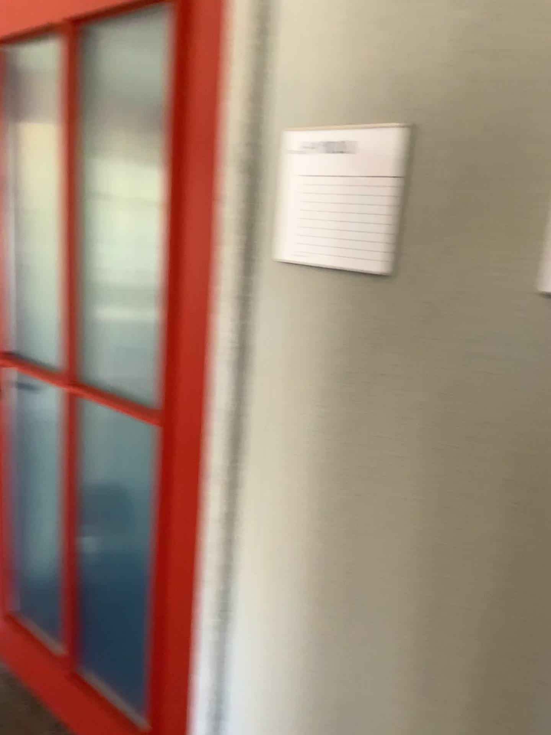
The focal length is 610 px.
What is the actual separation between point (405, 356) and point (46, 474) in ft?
5.57

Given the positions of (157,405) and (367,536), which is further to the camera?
(157,405)

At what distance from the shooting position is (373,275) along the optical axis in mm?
930

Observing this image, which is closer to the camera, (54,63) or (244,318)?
(244,318)

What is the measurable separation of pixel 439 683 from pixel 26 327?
1.61 m

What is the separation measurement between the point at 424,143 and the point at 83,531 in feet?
4.65

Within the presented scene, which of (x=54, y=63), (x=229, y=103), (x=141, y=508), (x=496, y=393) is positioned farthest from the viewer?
(x=54, y=63)

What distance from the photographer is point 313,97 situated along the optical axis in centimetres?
95

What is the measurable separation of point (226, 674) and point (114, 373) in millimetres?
762

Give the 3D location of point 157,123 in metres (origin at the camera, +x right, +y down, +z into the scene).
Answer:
(-0.42, -0.84, 2.18)

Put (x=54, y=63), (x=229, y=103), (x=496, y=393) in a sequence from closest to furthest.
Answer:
(x=496, y=393) → (x=229, y=103) → (x=54, y=63)

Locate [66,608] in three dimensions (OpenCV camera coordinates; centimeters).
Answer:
(-63, 75, 184)

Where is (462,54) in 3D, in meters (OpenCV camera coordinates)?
(0.25, -0.40, 0.80)

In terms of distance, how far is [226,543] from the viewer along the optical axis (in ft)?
3.87

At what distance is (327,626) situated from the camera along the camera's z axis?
1.07 m

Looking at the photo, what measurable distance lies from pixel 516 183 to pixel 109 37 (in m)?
2.24

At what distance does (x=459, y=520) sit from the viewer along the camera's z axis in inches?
34.8

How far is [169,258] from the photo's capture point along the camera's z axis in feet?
3.89

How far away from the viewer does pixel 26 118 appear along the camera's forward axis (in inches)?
74.8

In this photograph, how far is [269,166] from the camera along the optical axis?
1.01 metres

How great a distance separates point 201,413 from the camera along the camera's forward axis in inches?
50.2

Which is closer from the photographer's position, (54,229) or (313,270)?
(313,270)

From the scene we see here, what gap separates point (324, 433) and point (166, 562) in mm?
647
